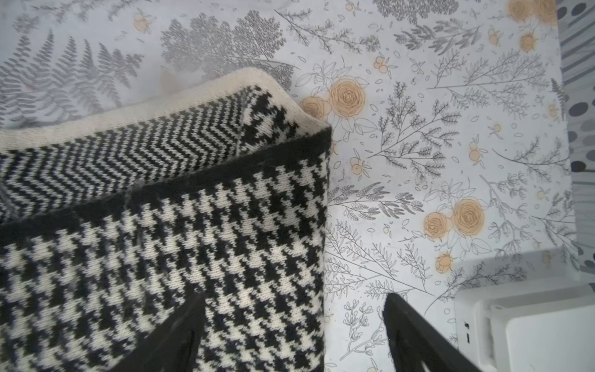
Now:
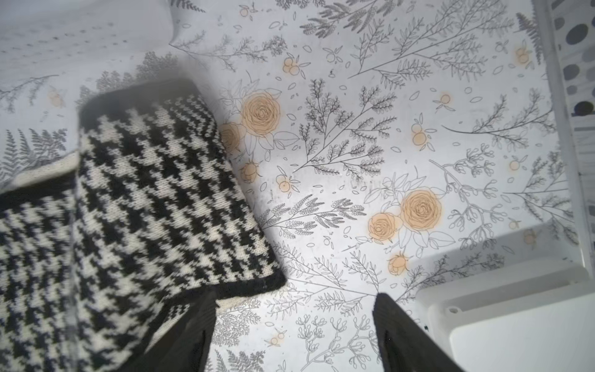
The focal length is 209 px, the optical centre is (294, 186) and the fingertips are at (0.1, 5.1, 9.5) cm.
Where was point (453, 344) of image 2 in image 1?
[508, 334]
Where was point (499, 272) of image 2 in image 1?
[522, 284]
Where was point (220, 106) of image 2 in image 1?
[311, 80]
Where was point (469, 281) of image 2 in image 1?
[499, 288]
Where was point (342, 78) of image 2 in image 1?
[421, 87]
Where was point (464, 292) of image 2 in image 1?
[501, 295]
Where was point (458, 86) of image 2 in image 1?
[507, 120]
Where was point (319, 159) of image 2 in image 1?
[391, 152]
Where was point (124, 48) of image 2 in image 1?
out of view
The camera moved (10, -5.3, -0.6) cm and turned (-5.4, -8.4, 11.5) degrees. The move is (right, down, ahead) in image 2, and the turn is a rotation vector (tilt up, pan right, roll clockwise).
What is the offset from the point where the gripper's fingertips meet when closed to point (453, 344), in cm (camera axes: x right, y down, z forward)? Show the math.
Same point in image 1: (508, 334)
Lens distortion: small
Without the rotation = (508, 334) rotated by (5.4, 8.4, -11.5) degrees = (596, 278)
Disparity in x = 596 - 453 = 143 px
Pixels from centre = 596 - 294 = 302 px
Depth = (focal length * move right - pixels from centre * move ahead) / disparity = (209 * 10 - 302 * (-0.6)) / 143 = (2090 - (-181.2)) / 143 = 2271.2 / 143 = 15.9 cm
Right of the camera: about 12.2 cm
Down from the camera: about 11.3 cm
Offset = (right, down, depth) - fingertips = (12.2, 11.3, 15.9) - (0.1, 5.1, 9.5) = (12.1, 6.2, 6.4) cm
Between the fingers? no
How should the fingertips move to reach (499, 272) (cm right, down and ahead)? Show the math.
Same point in image 1: (522, 284)
Lens distortion: small
Without the rotation = (522, 284) rotated by (5.4, 8.4, -11.5) degrees = (610, 220)
Disparity in x = 610 - 499 = 111 px
Pixels from centre = 610 - 294 = 316 px
Depth = (focal length * move right - pixels from centre * move ahead) / disparity = (209 * 10 - 316 * (-0.6)) / 111 = (2090 - (-189.6)) / 111 = 2279.6 / 111 = 20.5 cm
Right of the camera: about 20.2 cm
Down from the camera: about 7.9 cm
Offset = (right, down, depth) - fingertips = (20.2, 7.9, 20.5) - (0.1, 5.1, 9.5) = (20.1, 2.8, 11.0) cm
Between the fingers? no
